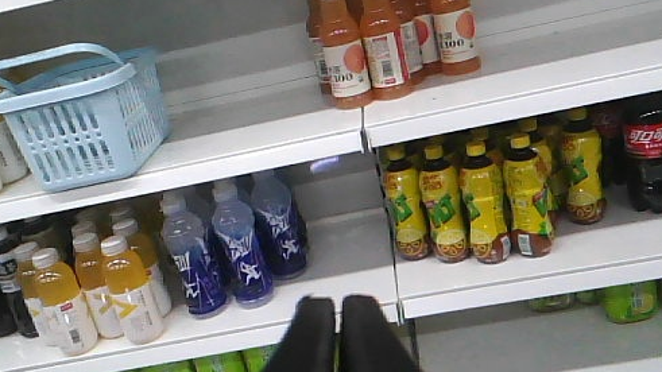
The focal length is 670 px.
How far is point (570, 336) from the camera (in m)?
1.27
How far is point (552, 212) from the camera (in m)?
1.13
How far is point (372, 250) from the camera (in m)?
1.25
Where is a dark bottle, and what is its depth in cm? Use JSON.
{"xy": [649, 117], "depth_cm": 108.2}
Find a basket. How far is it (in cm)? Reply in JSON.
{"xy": [88, 119], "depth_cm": 94.2}
